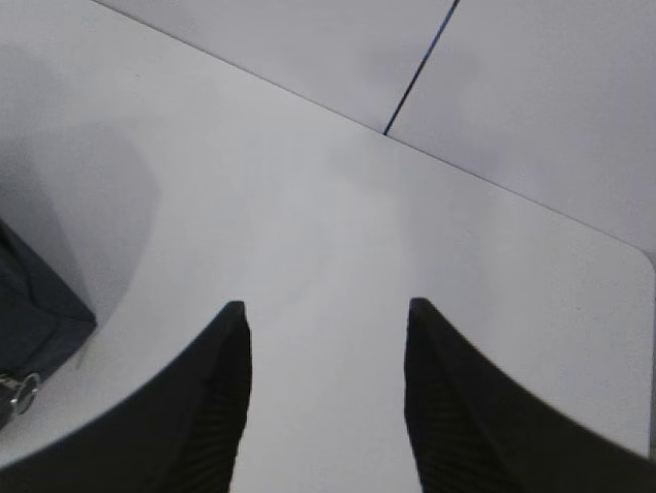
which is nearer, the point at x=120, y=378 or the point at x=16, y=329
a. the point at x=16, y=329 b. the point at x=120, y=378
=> a.
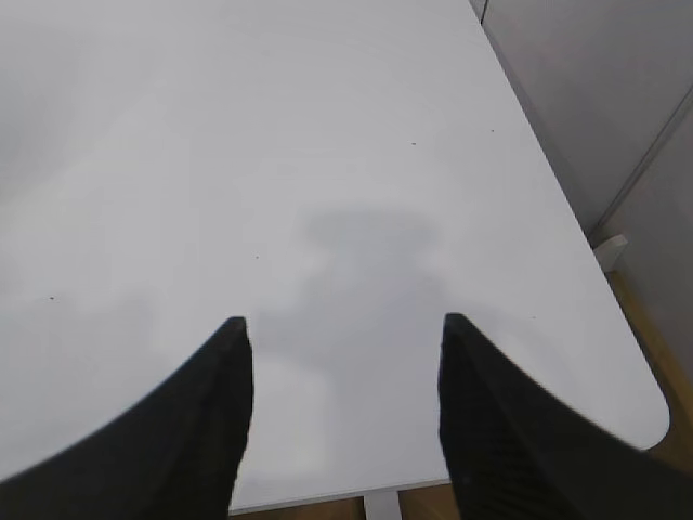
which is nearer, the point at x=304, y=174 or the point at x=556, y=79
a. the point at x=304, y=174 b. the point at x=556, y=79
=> a.
